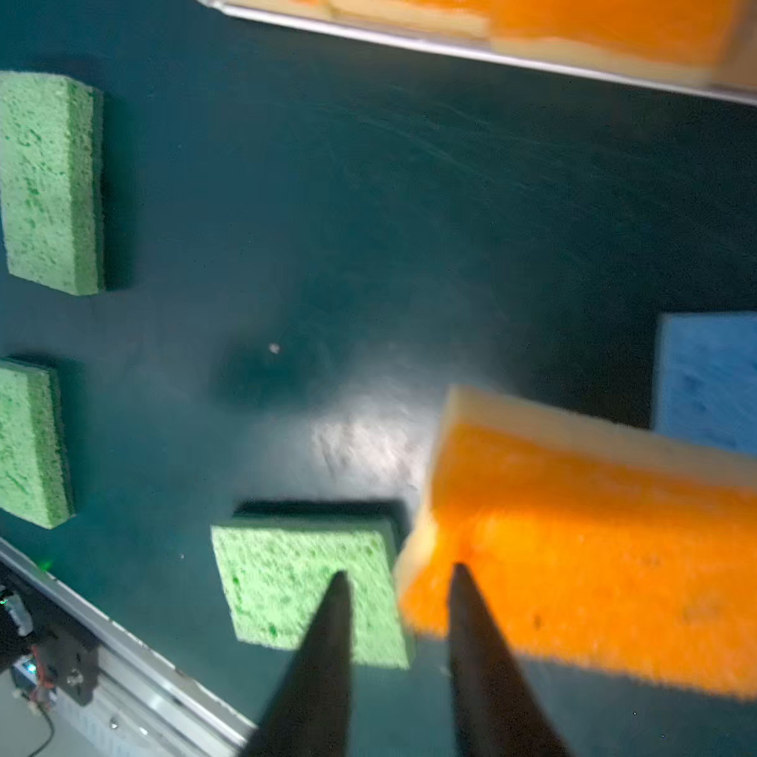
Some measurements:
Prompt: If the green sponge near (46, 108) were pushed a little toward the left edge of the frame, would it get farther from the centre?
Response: yes

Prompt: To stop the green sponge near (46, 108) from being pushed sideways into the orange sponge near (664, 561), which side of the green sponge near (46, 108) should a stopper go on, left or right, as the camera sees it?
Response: right

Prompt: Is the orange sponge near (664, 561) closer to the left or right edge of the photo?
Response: right

